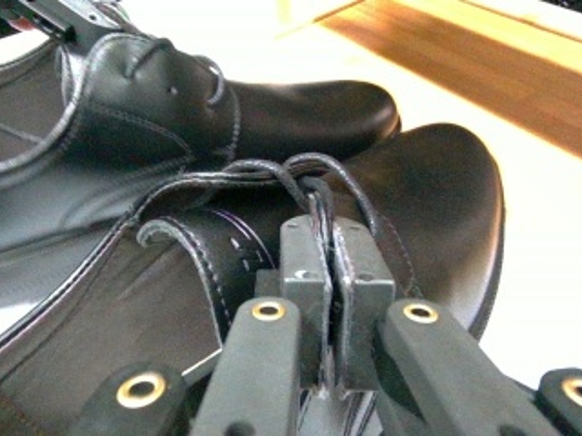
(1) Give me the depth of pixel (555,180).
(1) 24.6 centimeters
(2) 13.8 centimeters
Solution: (1) 24.6 centimeters
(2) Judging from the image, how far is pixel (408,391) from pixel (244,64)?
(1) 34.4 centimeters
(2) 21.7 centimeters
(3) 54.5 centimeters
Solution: (1) 34.4 centimeters
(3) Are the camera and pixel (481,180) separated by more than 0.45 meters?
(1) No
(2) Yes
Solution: (1) No
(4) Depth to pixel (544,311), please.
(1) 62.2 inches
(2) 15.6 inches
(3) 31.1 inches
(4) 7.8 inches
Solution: (4) 7.8 inches
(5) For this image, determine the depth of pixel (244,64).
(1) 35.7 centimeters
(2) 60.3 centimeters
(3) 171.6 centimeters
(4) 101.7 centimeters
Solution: (1) 35.7 centimeters
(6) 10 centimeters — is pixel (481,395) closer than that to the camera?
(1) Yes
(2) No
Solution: (1) Yes
